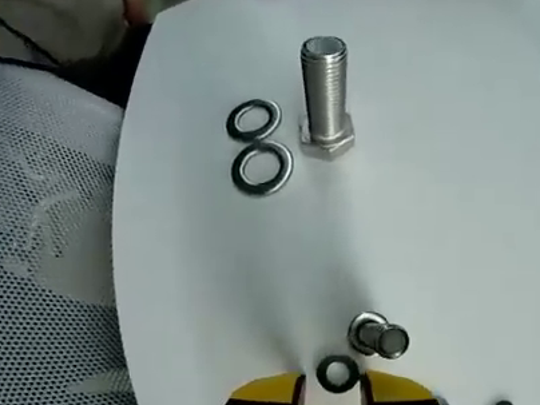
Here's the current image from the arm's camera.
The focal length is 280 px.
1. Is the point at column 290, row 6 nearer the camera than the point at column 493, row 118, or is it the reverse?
The point at column 493, row 118.
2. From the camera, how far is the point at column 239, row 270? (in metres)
~0.142 metres.
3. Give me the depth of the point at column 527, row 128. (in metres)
~0.140 metres.
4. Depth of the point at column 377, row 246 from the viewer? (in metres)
~0.131 metres.
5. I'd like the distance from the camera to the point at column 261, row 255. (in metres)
~0.142 metres.
